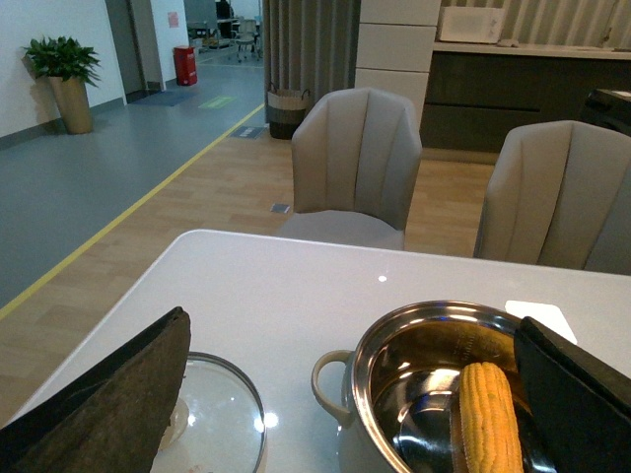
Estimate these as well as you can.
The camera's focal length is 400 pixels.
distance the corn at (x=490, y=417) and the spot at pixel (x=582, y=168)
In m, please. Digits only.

0.994

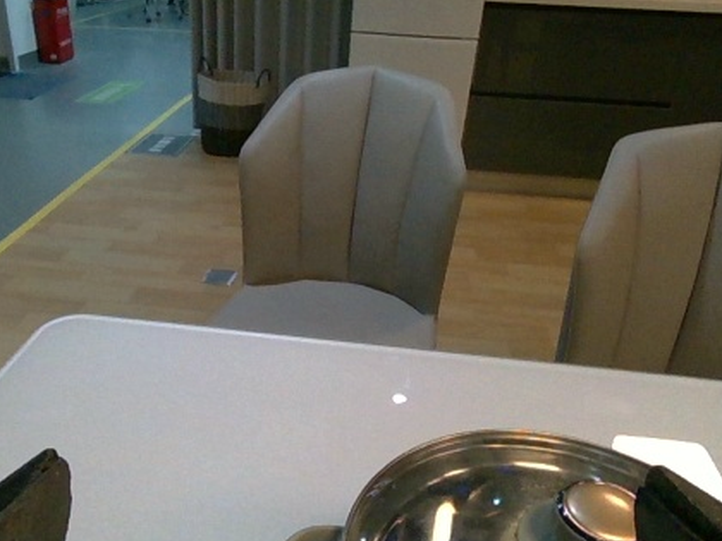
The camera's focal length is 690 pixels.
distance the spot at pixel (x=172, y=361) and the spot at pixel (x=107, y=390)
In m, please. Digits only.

0.085

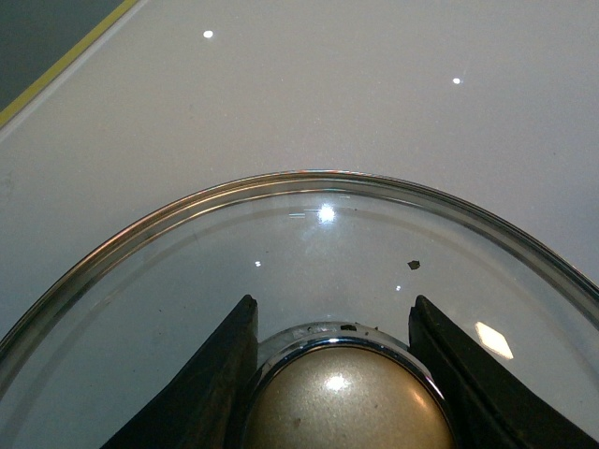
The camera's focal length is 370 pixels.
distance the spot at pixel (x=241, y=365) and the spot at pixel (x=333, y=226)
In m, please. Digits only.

0.104

